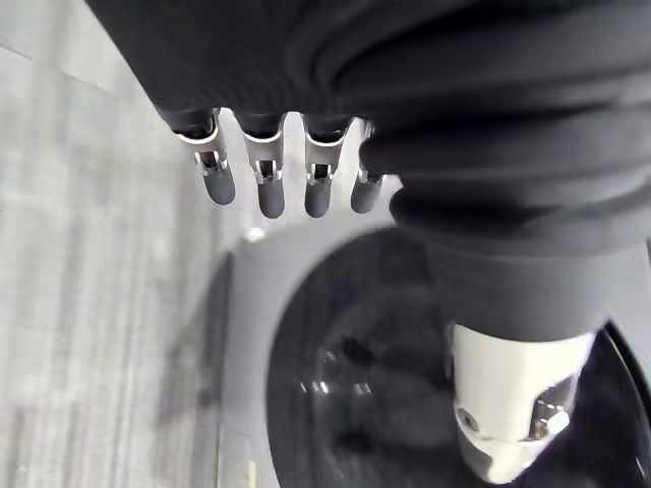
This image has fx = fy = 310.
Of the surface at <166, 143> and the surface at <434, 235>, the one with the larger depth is the surface at <166, 143>.
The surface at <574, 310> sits 6.8 centimeters from the camera.
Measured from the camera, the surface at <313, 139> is 13.2 centimeters away.
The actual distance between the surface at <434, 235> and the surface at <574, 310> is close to 3.5 centimeters.
